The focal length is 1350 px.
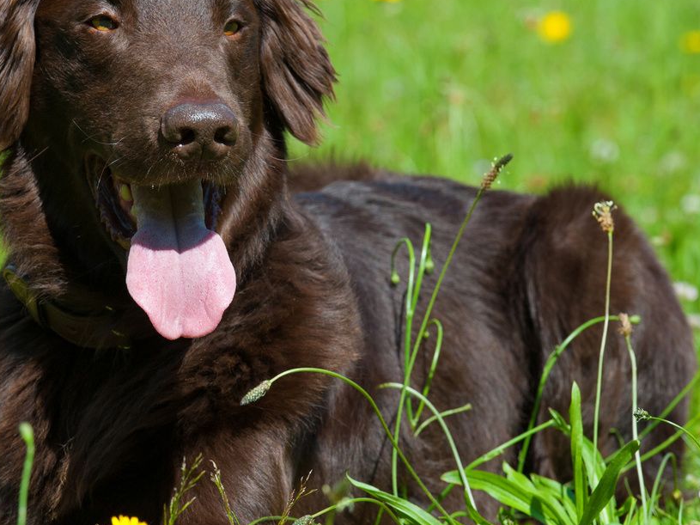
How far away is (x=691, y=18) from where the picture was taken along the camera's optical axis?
786 centimetres

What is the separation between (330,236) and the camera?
3567 millimetres

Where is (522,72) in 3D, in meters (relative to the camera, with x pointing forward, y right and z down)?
(7.16, 0.89, -0.99)

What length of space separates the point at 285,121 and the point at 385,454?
2.87 ft

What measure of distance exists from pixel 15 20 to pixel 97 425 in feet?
3.22

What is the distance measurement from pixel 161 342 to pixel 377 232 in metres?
1.04

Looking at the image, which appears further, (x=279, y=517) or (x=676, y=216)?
(x=676, y=216)

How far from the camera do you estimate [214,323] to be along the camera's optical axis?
9.53ft

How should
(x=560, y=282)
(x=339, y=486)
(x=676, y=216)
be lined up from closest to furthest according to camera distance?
(x=339, y=486) → (x=560, y=282) → (x=676, y=216)

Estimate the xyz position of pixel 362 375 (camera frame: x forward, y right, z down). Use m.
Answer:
(3.40, 0.03, 0.28)

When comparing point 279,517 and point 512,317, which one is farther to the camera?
point 512,317

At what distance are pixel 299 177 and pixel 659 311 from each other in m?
1.23

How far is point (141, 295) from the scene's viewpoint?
2838 millimetres

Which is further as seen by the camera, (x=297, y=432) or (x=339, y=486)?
(x=297, y=432)

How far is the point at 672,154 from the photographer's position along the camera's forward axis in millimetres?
6192

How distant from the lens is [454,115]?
216 inches

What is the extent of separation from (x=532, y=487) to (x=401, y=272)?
1.07 metres

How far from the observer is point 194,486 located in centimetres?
292

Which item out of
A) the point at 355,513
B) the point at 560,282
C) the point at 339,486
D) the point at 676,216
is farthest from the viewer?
the point at 676,216

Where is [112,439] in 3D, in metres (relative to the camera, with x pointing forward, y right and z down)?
(2.98, -0.53, 0.40)

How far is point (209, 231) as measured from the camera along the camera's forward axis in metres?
2.98

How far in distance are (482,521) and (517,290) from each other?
148cm

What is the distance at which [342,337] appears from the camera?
3190 millimetres
